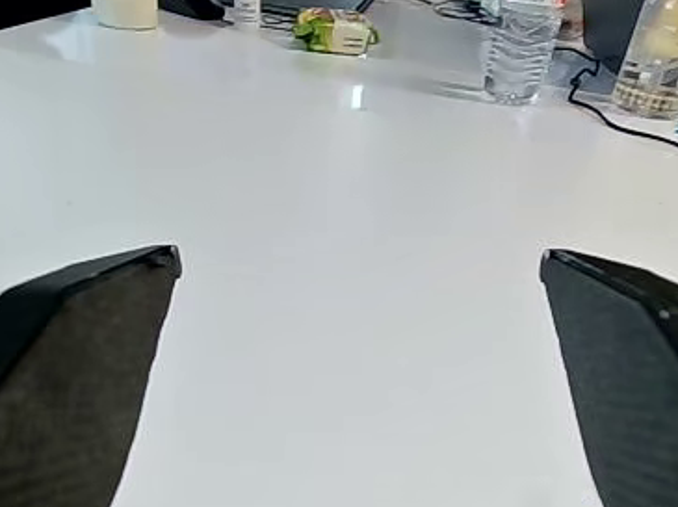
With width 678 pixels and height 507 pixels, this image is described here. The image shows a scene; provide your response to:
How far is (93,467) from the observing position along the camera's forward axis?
7.4 centimetres

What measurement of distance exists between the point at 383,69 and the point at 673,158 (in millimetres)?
326

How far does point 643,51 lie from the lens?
0.572 meters

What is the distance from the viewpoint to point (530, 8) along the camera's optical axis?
0.527 m

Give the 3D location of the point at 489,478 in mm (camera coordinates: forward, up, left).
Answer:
(202, -81, -55)

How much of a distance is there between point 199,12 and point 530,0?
1.432 ft

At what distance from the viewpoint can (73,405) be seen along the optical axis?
0.070 meters

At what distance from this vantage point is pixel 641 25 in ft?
1.869

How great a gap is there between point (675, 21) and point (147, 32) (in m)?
0.585

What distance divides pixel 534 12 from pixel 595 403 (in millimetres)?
538

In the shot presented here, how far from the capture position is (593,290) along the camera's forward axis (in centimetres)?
7.8

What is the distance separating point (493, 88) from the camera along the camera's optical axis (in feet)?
1.926

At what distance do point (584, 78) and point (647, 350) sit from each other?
2.409 feet

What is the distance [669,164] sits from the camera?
48.4 centimetres

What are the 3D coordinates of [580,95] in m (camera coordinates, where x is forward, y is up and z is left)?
(0.636, 0.185, -0.283)

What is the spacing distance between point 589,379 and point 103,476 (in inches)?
2.66

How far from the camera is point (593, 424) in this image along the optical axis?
0.078 m

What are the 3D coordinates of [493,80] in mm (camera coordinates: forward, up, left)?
(584, 184, -164)
